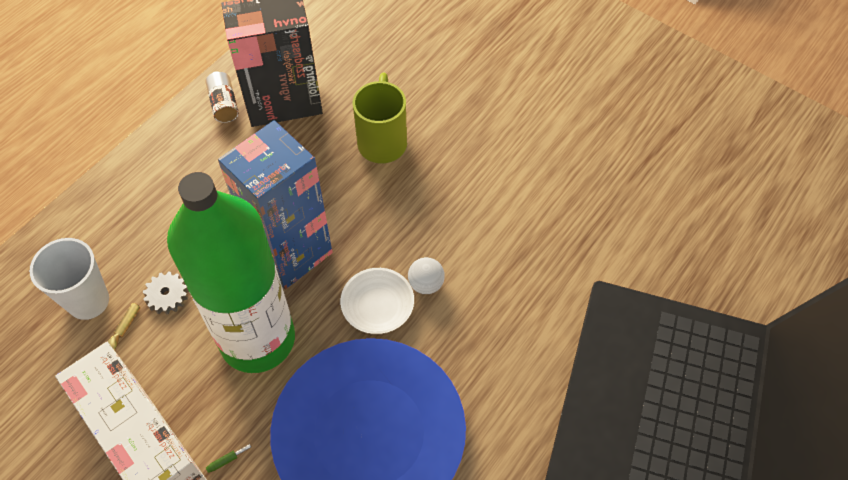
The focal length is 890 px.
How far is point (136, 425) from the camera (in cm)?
86.7
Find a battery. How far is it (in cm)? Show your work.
Pixel: (222, 97)
Endpoints: (215, 72), (228, 121)
Apparent size = √((228 − 215)² + (121 − 72)²) = 51 px
Real size ≈ 6.9 cm
Distance from the camera = focal length × real size / apparent size = 890 × 6.9 / 51 = 120.4 cm
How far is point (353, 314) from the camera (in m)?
1.023
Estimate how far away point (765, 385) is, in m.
0.959
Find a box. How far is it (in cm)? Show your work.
Pixel: (273, 59)
Endpoints: (234, 65), (312, 52)
Apparent size = √((312 − 234)² + (65 − 52)²) = 79 px
Real size ≈ 9.5 cm
Distance from the camera = focal length × real size / apparent size = 890 × 9.5 / 79 = 107.0 cm
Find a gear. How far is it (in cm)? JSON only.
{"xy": [169, 299], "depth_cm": 103.0}
